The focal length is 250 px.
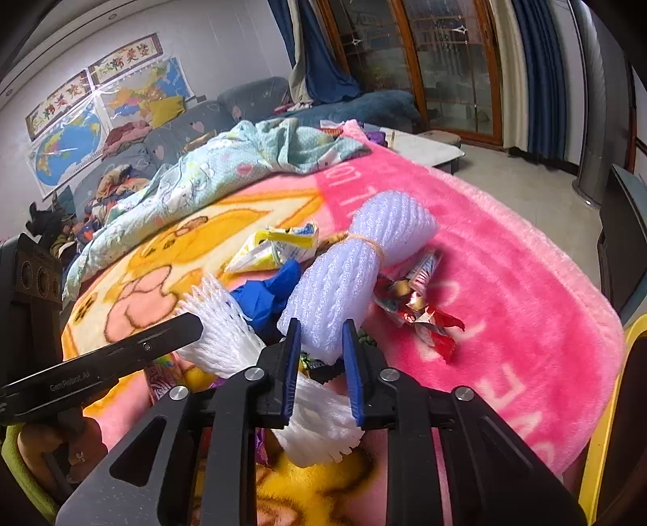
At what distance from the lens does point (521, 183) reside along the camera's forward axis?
45.33 inches

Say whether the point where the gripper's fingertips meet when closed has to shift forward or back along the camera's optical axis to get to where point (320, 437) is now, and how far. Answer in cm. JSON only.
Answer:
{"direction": "back", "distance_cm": 3.9}

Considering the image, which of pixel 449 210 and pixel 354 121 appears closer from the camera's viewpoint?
pixel 449 210

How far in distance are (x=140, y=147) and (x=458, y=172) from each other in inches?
109.01

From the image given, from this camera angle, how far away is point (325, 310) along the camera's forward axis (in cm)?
11.8

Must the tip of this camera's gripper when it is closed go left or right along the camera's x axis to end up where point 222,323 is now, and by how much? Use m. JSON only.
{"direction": "left", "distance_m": 0.066}

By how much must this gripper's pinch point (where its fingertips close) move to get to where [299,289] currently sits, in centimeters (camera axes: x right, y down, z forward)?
(-1.3, -2.3, 1.3)

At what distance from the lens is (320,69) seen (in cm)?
192.0

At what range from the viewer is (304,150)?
0.427 meters

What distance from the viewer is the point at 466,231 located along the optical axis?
8.39 inches

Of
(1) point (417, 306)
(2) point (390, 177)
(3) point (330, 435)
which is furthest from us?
(2) point (390, 177)

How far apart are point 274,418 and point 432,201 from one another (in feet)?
0.891

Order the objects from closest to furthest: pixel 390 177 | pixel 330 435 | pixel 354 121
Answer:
1. pixel 330 435
2. pixel 390 177
3. pixel 354 121

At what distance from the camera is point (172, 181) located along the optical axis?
50.6 cm

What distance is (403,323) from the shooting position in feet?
0.518

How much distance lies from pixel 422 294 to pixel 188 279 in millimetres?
265

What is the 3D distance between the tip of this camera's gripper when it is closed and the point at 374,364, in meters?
0.048

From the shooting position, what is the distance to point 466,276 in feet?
0.585

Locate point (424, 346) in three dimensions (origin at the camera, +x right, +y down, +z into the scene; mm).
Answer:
(68, 53, 149)

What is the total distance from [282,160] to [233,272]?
249 mm

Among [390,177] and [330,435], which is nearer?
[330,435]

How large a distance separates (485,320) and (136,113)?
303.5 cm

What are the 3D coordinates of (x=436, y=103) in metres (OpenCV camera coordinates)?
(1.107, -1.551, 1.817)

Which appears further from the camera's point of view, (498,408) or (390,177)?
(390,177)

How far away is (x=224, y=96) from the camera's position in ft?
7.104

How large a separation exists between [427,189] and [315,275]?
22.4 cm

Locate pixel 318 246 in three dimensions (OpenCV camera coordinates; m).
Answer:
(-0.002, -0.018, 0.227)
